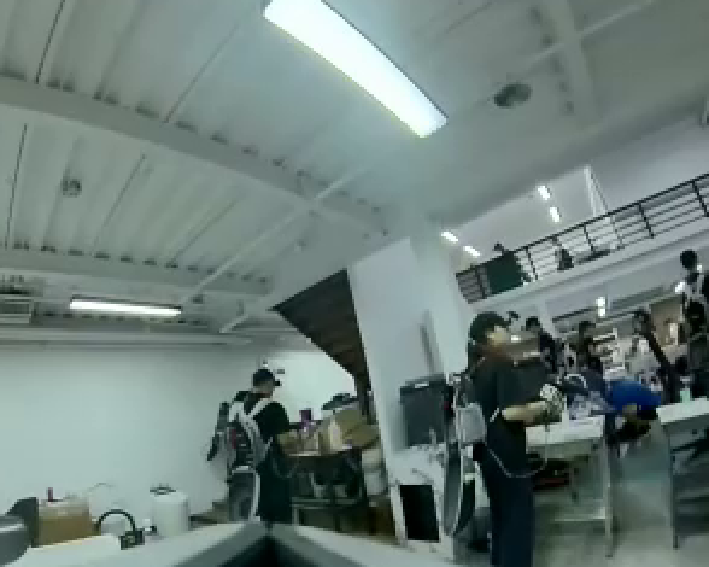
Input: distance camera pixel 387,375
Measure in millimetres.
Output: In this image, the depth of pixel 387,375 is roughly 3462 millimetres.
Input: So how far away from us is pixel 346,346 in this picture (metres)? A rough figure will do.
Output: The z-distance from the camera to pixel 346,346 is 4.85 metres.
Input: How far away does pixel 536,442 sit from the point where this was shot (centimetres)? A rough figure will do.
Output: Seen from the camera, pixel 536,442 lies at a depth of 216 centimetres.
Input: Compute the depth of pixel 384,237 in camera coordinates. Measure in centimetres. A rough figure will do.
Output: From where the picture was taken, pixel 384,237 is about 337 centimetres away.
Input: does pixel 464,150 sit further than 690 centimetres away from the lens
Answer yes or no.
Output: no
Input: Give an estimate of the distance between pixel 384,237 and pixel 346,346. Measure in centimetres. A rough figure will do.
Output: The 3D distance between pixel 384,237 and pixel 346,346 comes to 197 centimetres.
